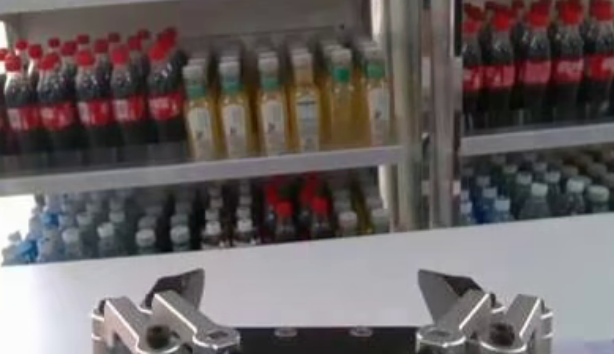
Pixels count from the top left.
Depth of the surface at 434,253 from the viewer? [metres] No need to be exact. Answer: 0.52 metres.
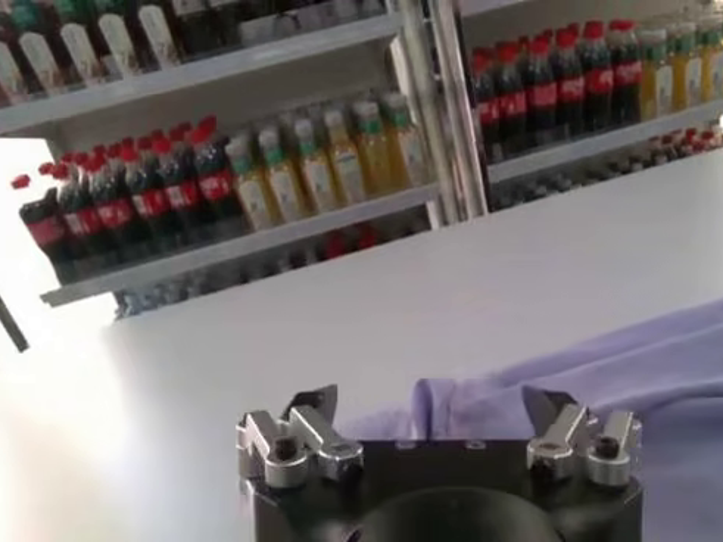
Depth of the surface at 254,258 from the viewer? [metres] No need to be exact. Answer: 1.36 metres.
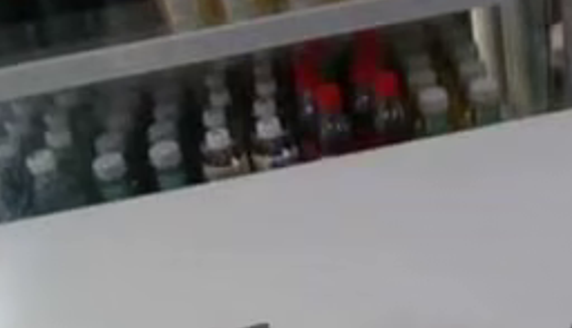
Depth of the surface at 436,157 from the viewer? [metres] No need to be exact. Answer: 0.40 metres.
